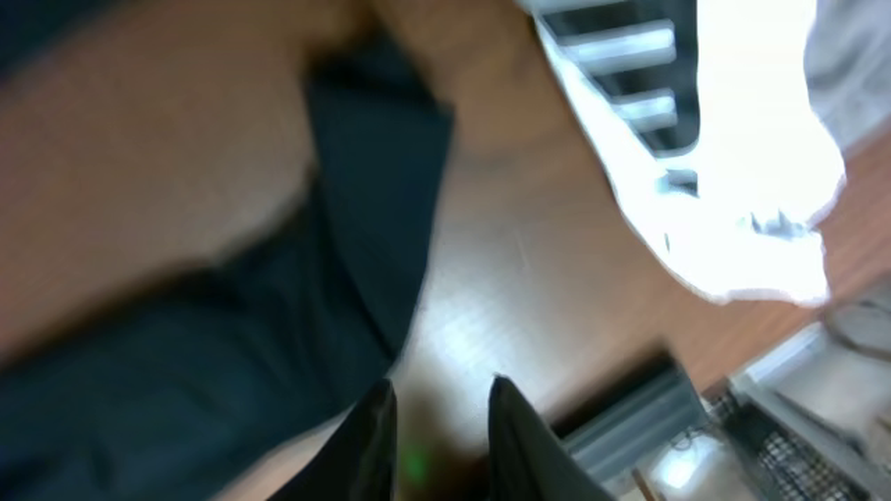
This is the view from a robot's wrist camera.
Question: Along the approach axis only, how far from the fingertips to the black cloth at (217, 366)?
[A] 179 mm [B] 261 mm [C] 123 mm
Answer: C

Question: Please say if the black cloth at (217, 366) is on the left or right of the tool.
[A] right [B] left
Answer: B

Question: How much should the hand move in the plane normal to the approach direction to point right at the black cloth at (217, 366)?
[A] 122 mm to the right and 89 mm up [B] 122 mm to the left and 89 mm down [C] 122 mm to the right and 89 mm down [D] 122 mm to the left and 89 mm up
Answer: B

